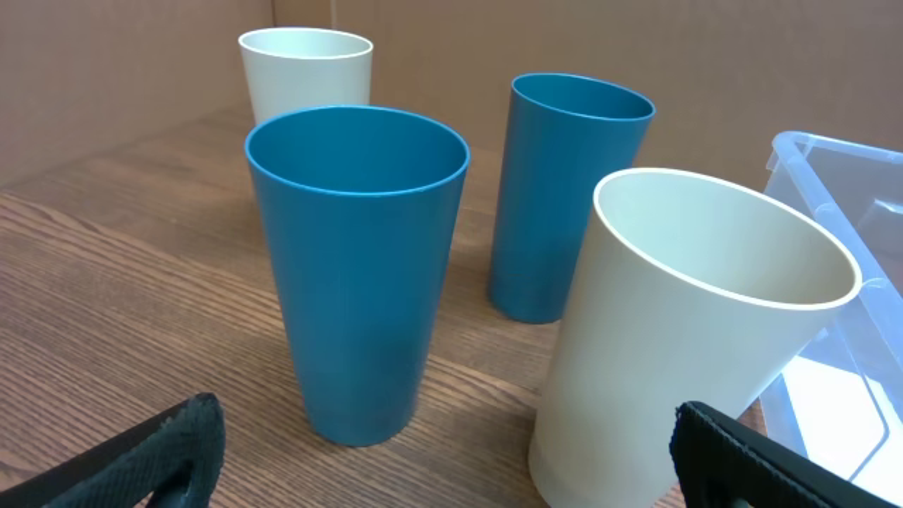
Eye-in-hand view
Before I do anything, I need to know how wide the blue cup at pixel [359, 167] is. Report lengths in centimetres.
roughly 7.3 cm
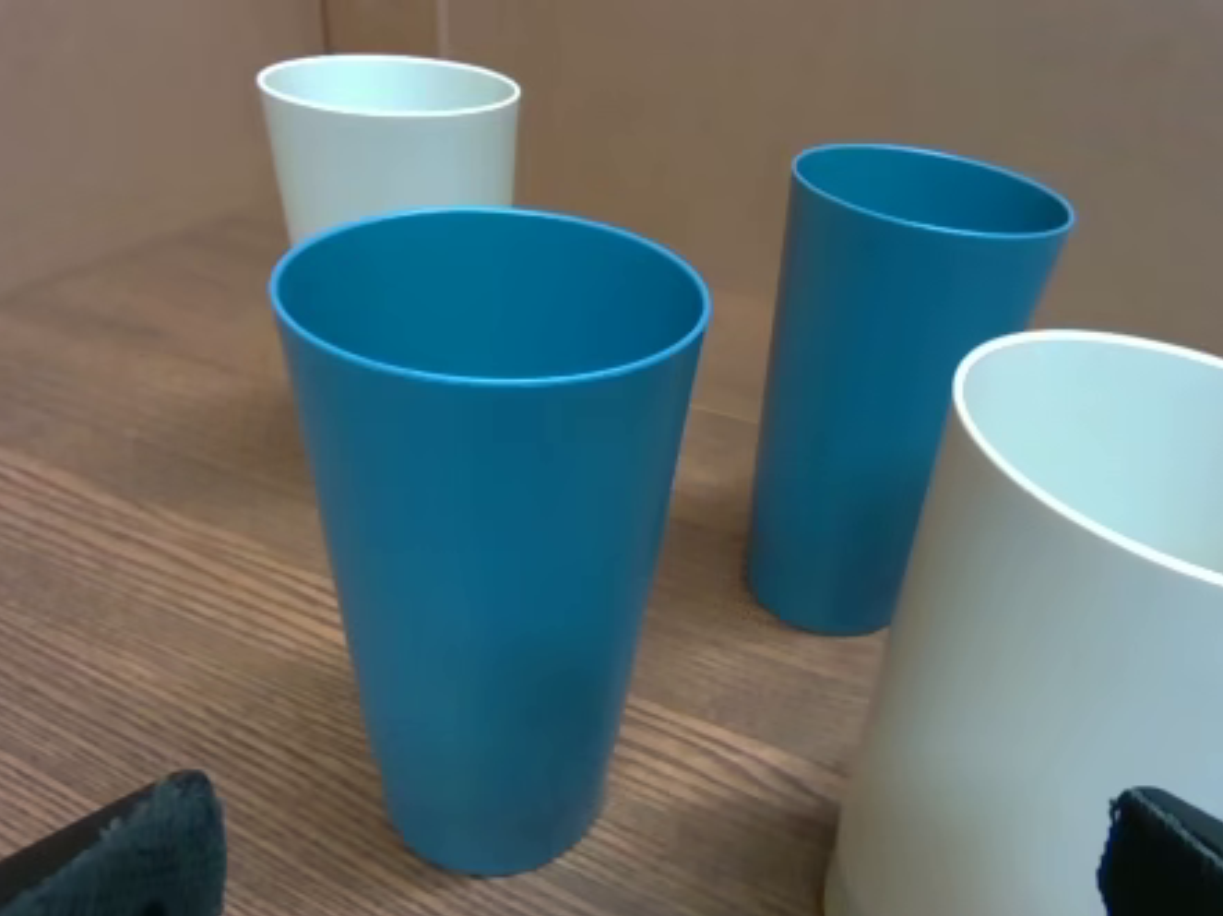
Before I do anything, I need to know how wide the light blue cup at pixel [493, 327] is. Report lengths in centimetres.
roughly 7.4 cm
